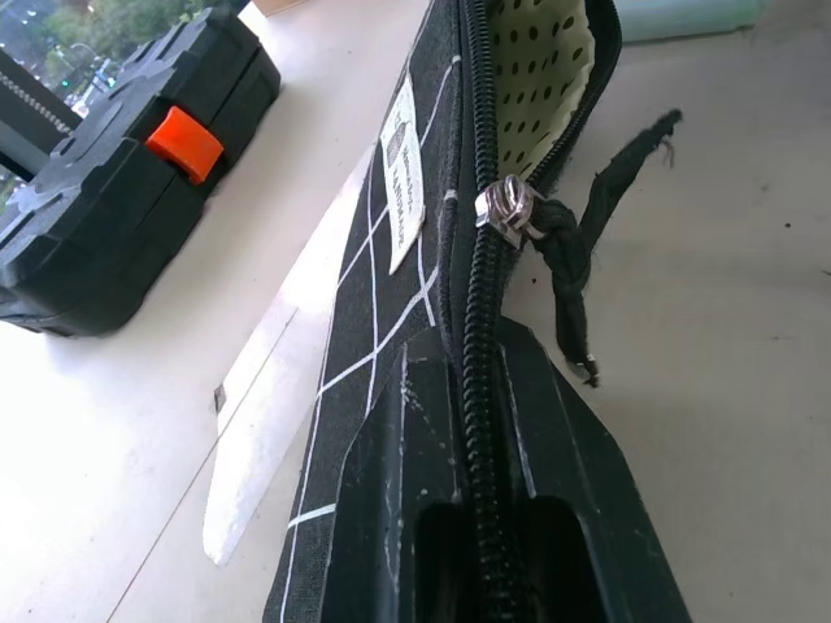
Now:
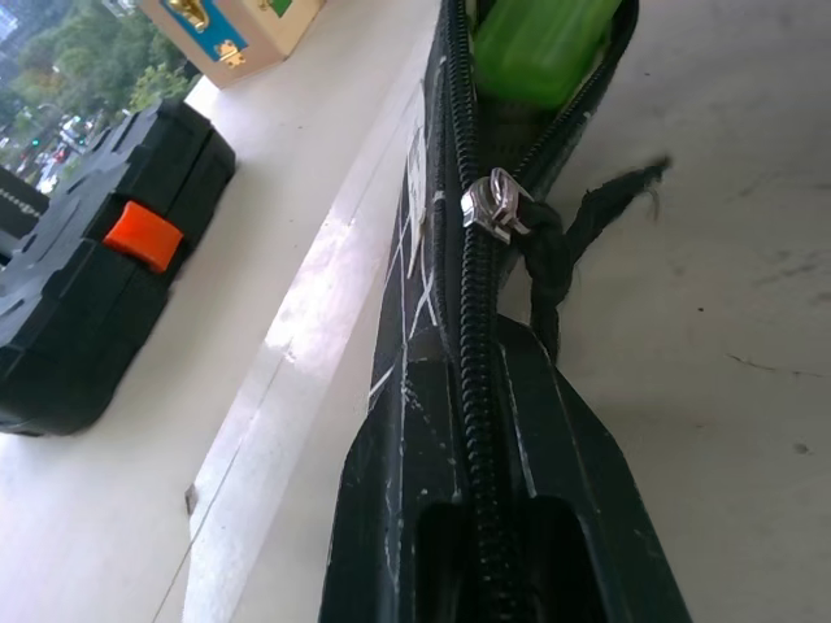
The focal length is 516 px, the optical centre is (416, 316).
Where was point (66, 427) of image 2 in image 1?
[96, 327]
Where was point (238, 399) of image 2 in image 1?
[274, 304]
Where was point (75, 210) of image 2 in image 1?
[117, 114]
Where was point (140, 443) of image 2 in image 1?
[169, 346]
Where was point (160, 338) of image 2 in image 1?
[193, 249]
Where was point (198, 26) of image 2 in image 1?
out of view
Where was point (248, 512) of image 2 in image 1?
[280, 409]
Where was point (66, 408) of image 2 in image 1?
[97, 307]
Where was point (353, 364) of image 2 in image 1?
hidden
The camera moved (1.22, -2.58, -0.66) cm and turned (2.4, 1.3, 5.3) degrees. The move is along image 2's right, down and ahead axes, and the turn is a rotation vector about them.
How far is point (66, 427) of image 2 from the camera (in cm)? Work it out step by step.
In image 1: (96, 327)
Lens distortion: small
With the camera's turn undone = (96, 327) rotated by (-2.4, -1.3, -5.3) degrees = (82, 380)
Shift in y = 380 − 427 = -47 px
Pixels from centre = 380 − 316 = 64 px
Depth = (focal length × move down − pixels from centre × move ahead) ÷ shift = (516 × (-2.58) − 64 × (-0.66)) ÷ (-47) = (-1331.28 − (-42.24)) ÷ (-47) = -1289.04 ÷ (-47) = 27.4 cm
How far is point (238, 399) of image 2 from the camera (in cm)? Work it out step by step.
In image 1: (274, 304)
Lens distortion: small
With the camera's turn undone = (274, 304) rotated by (-2.4, -1.3, -5.3) degrees = (262, 339)
Shift in y = 339 − 399 = -60 px
Pixels from centre = 339 − 316 = 23 px
Depth = (focal length × move down − pixels from centre × move ahead) ÷ shift = (516 × (-2.58) − 23 × (-0.66)) ÷ (-60) = (-1331.28 − (-15.18)) ÷ (-60) = -1316.1 ÷ (-60) = 21.9 cm
